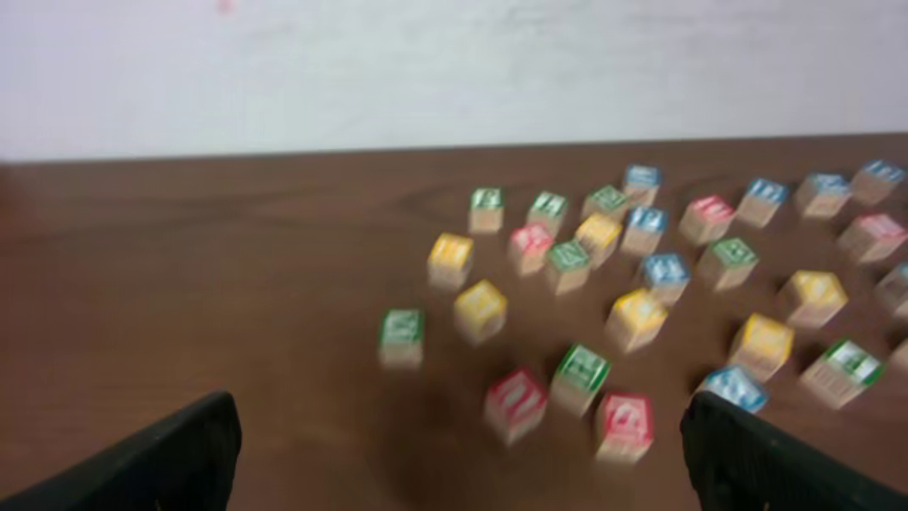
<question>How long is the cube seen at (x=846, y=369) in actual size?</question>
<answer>About 4.5 centimeters</answer>
